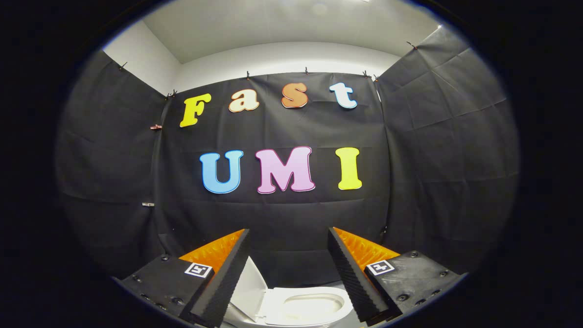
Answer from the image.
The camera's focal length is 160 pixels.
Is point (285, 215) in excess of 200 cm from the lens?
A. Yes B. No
B
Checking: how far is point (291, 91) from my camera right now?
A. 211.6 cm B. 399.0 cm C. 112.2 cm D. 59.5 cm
C
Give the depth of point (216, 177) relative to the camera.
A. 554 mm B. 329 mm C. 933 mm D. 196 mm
C
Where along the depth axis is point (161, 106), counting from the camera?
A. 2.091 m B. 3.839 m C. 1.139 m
C
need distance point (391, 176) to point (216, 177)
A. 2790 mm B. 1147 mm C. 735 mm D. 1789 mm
B
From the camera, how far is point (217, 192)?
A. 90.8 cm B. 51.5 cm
A
